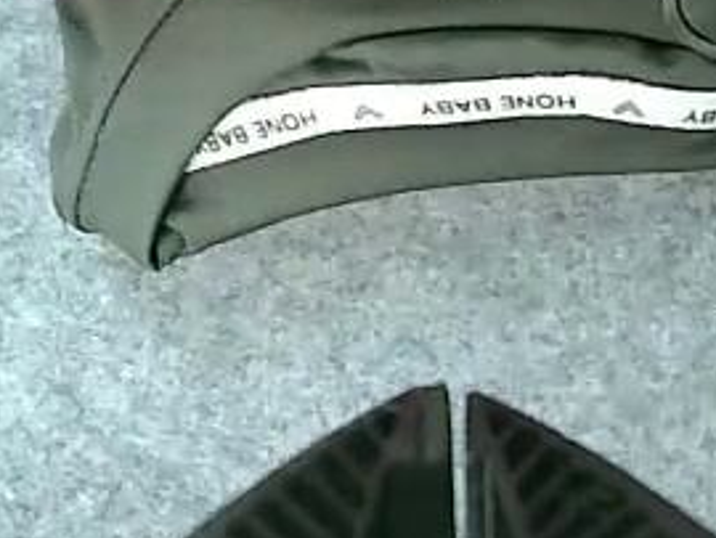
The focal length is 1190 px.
<question>Pick the farther one: the olive shirt near (550,30) or the spot at pixel (324,364).</question>
<answer>The spot at pixel (324,364).</answer>
<question>please estimate depth for the spot at pixel (338,361)
In m, please.</question>
<answer>I'd say 0.250m.</answer>
<question>Can you tell if the spot at pixel (653,266) is closer to the camera than the spot at pixel (316,27)? Return a boolean.</question>
<answer>false</answer>
<question>What distance separates the spot at pixel (141,6) from the camera in m?</question>
<answer>The camera is 0.205m from the spot at pixel (141,6).</answer>
<question>Guess how far the spot at pixel (515,176) is from the lens. In m, please.</question>
<answer>Roughly 0.208m.</answer>
<question>In this picture, how far from the camera is the spot at pixel (192,120) in m?</question>
<answer>It's roughly 0.211m from the lens.</answer>
